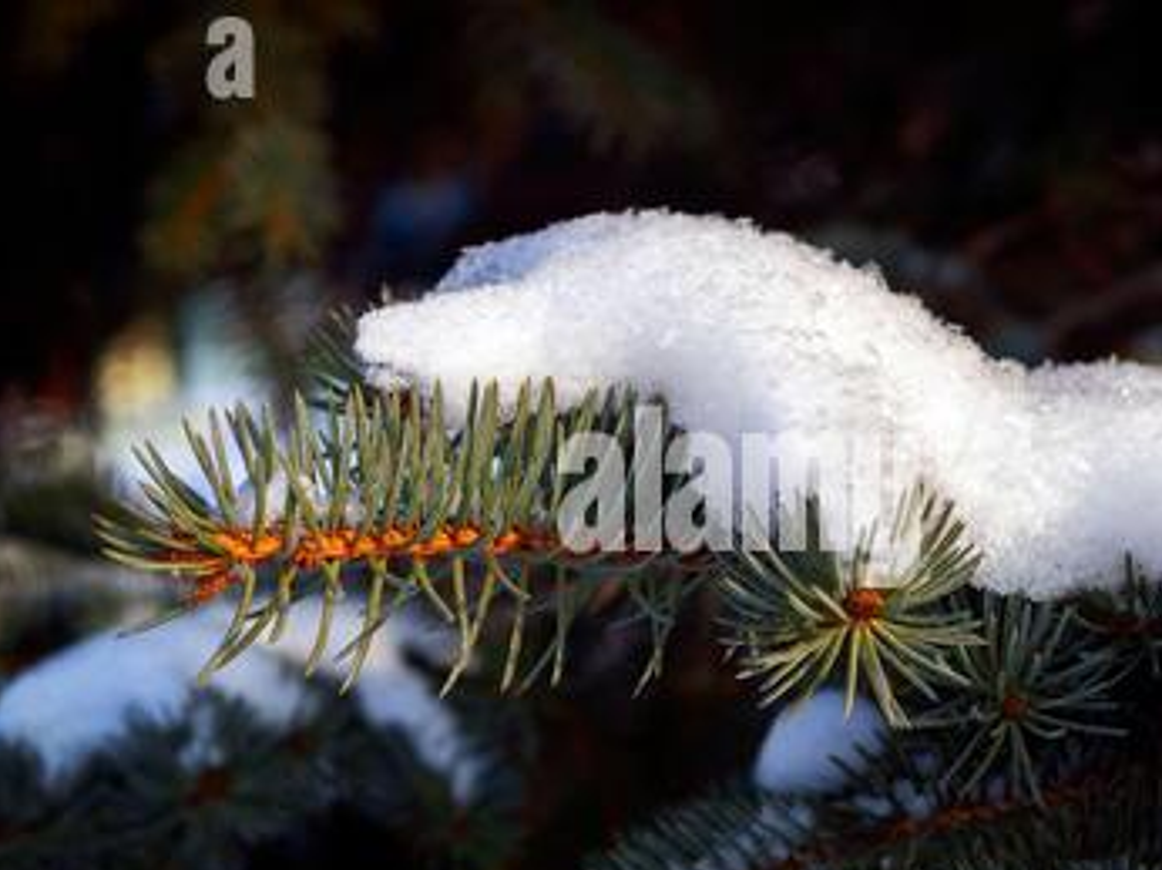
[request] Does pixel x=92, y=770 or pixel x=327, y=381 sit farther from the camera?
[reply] I'd go with pixel x=92, y=770.
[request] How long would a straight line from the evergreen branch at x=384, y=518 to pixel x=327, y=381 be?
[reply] roughly 82 mm
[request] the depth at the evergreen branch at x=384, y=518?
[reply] I'd say 500 mm.
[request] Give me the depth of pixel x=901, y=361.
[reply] Approximately 545 mm.
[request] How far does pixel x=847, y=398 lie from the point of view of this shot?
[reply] Maybe 516 mm.
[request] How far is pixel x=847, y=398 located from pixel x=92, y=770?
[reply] My estimate is 311 mm.
